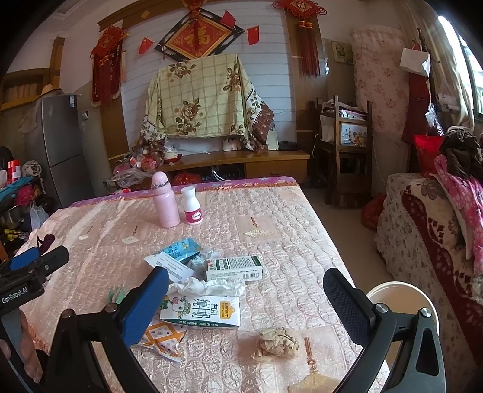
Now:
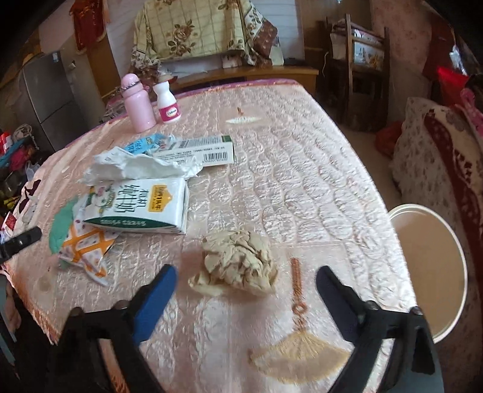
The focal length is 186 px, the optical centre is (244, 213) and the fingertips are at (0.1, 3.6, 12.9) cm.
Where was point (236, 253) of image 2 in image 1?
[280, 339]
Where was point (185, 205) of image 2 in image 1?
[239, 312]
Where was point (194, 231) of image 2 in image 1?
[243, 326]
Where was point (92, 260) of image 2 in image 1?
[170, 346]
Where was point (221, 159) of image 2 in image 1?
[254, 277]
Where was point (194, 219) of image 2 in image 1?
[242, 319]
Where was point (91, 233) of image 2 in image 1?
[160, 324]
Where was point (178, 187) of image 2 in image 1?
[237, 303]
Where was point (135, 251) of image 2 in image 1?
[199, 339]
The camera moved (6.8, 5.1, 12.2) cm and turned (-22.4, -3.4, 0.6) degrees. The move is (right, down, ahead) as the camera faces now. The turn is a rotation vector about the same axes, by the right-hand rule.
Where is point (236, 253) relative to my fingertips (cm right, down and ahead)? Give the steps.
Same point in image 1: (280, 339)
Lens distortion: too large to triangulate
Depth by eye ~ 12.2 cm
Right of the camera = (x - centre x) * depth / focal length = (236 - 244) * 12.2 / 186 = -0.5 cm
Down from the camera = (y - centre y) * depth / focal length = (253 - 213) * 12.2 / 186 = 2.6 cm
Offset = (right, down, depth) - fingertips = (-0.5, 2.6, 12.2) - (0.1, 3.6, 12.9) = (-0.6, -1.0, -0.7) cm
Between the fingers? maybe
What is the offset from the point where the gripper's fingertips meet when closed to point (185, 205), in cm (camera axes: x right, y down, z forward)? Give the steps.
Same point in image 1: (239, 312)
Lens distortion: large, but it has little effect on this depth
With the camera's turn undone = (239, 312) rotated by (22.4, 3.4, -0.6) degrees = (251, 231)
Disparity in x = 251 - 185 = 66 px
Pixels from centre = 251 - 244 = 7 px
Depth = (focal length * move right - pixels from centre * move ahead) / disparity = (186 * 6.8 - 7 * 12.2) / 66 = (1264.8 - 85.4) / 66 = 1179.4 / 66 = 17.9 cm
Right of the camera ~ -5.9 cm
Down from the camera ~ -0.7 cm
Offset = (right, down, depth) - fingertips = (-5.9, -0.7, 17.9) - (0.1, 3.6, 12.9) = (-6.0, -4.3, 5.0) cm
Between the fingers? no
